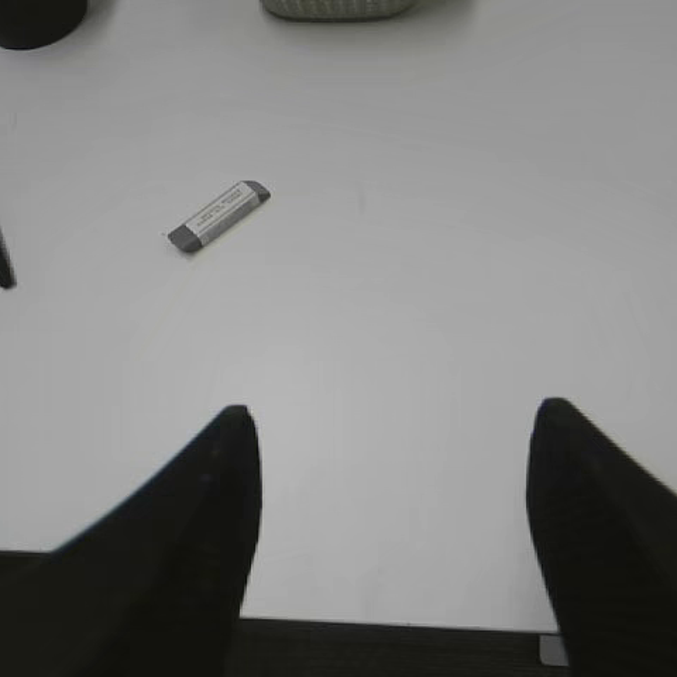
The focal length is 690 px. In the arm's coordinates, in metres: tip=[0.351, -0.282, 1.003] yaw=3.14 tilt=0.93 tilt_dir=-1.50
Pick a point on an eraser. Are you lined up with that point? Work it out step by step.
Eraser: at (217, 217)
Where the gripper would land, going straight down: (439, 602)
Offset right in the image ≈ -0.120 m
Offset up in the image ≈ 0.212 m
Image right, in the arm's axes = (cos(yaw), sin(yaw)) = (cos(3.14), sin(3.14)) = (-1.000, 0.002)
Image up, in the arm's axes = (-sin(yaw), cos(yaw)) = (-0.002, -1.000)
Move = offset right × image right + offset up × image up = -0.120 × (-1.000, 0.002) + 0.212 × (-0.002, -1.000) = (0.120, -0.212) m
Goal = tip + move = (0.351, -0.282) + (0.120, -0.212) = (0.471, -0.494) m
Length of the move = √(0.120² + (-0.212)²) = 0.244 m
Lined up (within 0.02 m)? 0.244 ≥ 0.02, so no
